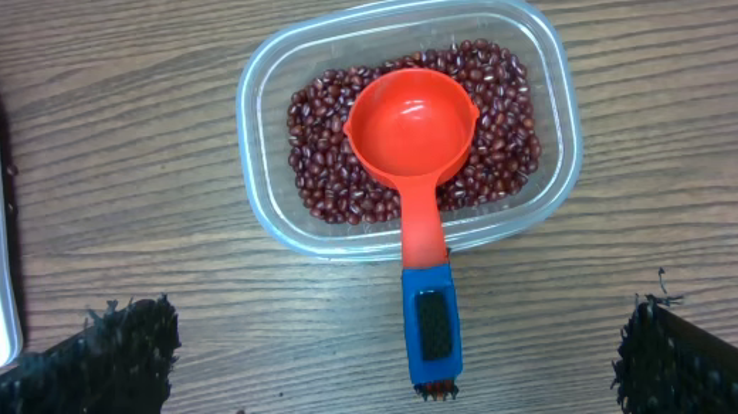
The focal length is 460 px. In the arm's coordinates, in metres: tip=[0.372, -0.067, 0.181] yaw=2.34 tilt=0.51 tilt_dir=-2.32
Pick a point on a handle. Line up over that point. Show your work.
Handle: at (423, 228)
Where the gripper would land: (413, 257)
Offset right in the picture: about 0.005 m
Offset up in the picture: about 0.012 m
Picture right, in the arm's axes = (cos(yaw), sin(yaw)) = (cos(2.34), sin(2.34)) = (-0.696, 0.718)
Picture up, in the arm's axes = (-sin(yaw), cos(yaw)) = (-0.718, -0.696)
Move = offset right * picture right + offset up * picture up = 0.005 * (-0.696, 0.718) + 0.012 * (-0.718, -0.696) = (-0.012, -0.005) m
Goal = tip + move = (0.372, -0.067) + (-0.012, -0.005) = (0.360, -0.072) m
Length of the move = sqrt((-0.012)^2 + (-0.005)^2) = 0.013 m
Lined up before the move (within 0.02 m)? 0.013 < 0.02, so yes
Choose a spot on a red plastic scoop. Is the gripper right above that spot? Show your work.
Red plastic scoop: at (410, 125)
Where the gripper would land: (413, 257)
Offset right in the picture: about -0.002 m
Offset up in the picture: about 0.065 m
Picture right, in the arm's axes = (cos(yaw), sin(yaw)) = (cos(2.34), sin(2.34)) = (-0.696, 0.718)
Picture up, in the arm's axes = (-sin(yaw), cos(yaw)) = (-0.718, -0.696)
Move = offset right * picture right + offset up * picture up = -0.002 * (-0.696, 0.718) + 0.065 * (-0.718, -0.696) = (-0.045, -0.047) m
Goal = tip + move = (0.372, -0.067) + (-0.045, -0.047) = (0.327, -0.114) m
Length of the move = sqrt((-0.045)^2 + (-0.047)^2) = 0.065 m
Lined up (within 0.02 m)? 0.065 >= 0.02, so no
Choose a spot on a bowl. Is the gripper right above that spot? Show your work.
Bowl: at (362, 36)
Where the gripper would land: (413, 257)
Offset right in the picture: about -0.026 m
Offset up in the picture: about 0.106 m
Picture right, in the arm's axes = (cos(yaw), sin(yaw)) = (cos(2.34), sin(2.34)) = (-0.696, 0.718)
Picture up, in the arm's axes = (-sin(yaw), cos(yaw)) = (-0.718, -0.696)
Move = offset right * picture right + offset up * picture up = -0.026 * (-0.696, 0.718) + 0.106 * (-0.718, -0.696) = (-0.058, -0.092) m
Goal = tip + move = (0.372, -0.067) + (-0.058, -0.092) = (0.314, -0.159) m
Length of the move = sqrt((-0.058)^2 + (-0.092)^2) = 0.109 m
Lined up (within 0.02 m)? 0.109 >= 0.02, so no
